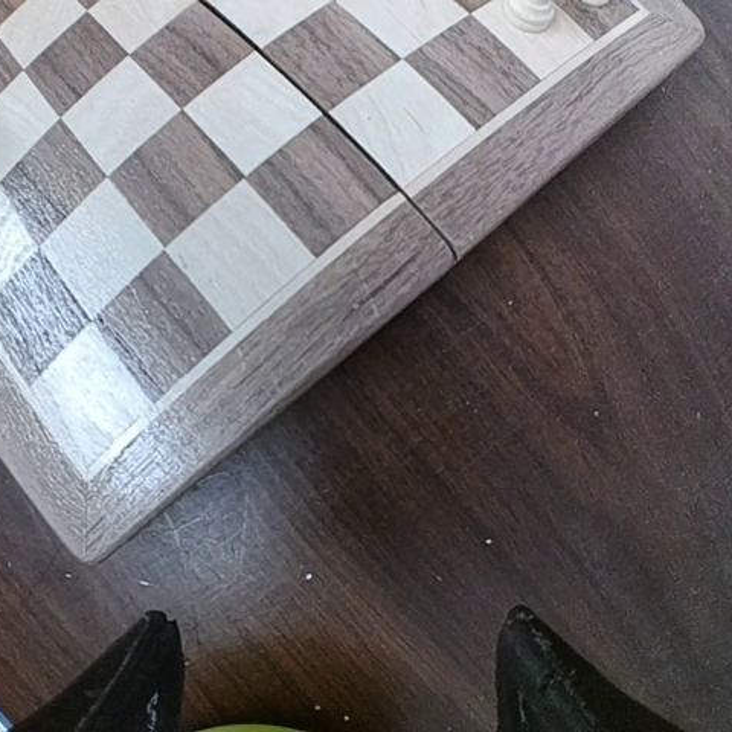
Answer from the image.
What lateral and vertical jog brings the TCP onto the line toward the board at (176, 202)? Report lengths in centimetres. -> 4.4 left; 7.3 up
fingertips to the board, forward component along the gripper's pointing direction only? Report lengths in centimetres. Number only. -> 7.9
